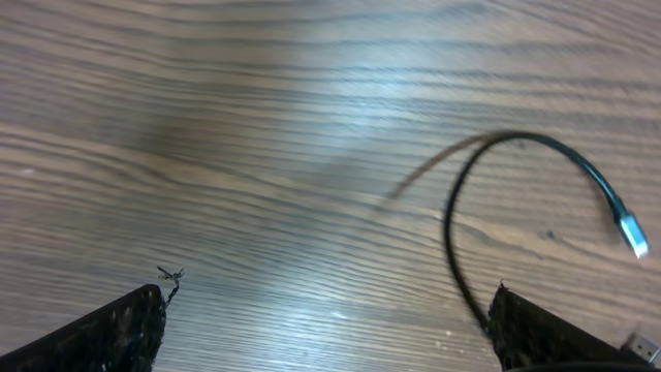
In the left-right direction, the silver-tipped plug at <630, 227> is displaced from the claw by 0.206 meters right.
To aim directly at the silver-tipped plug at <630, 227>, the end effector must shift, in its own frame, down.
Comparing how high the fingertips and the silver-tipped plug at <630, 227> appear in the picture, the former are lower.
